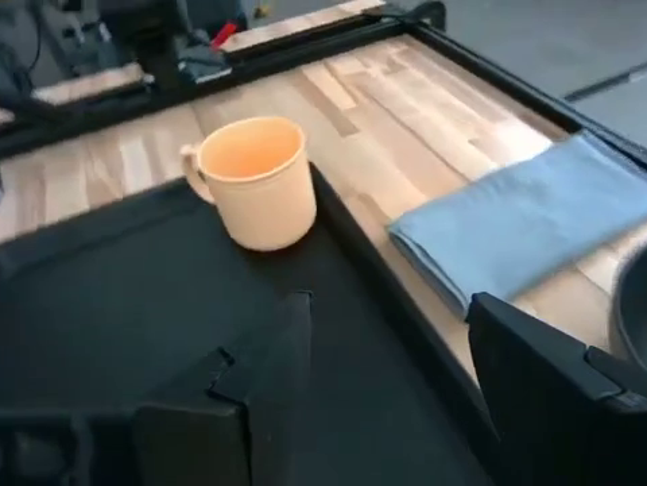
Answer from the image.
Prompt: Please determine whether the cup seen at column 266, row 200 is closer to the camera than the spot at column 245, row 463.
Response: no

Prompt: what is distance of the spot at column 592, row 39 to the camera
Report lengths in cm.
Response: In this image, the depth of the spot at column 592, row 39 is roughly 234.6 centimeters.

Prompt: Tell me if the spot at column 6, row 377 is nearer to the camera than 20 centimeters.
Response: no

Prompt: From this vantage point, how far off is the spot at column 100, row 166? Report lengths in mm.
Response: Looking through the camera, the spot at column 100, row 166 is about 538 millimeters away.

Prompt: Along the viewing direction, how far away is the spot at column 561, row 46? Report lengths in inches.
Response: The distance between the lens and the spot at column 561, row 46 is 92.2 inches.

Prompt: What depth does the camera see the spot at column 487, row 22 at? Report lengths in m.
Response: The camera sees the spot at column 487, row 22 at a depth of 2.655 meters.

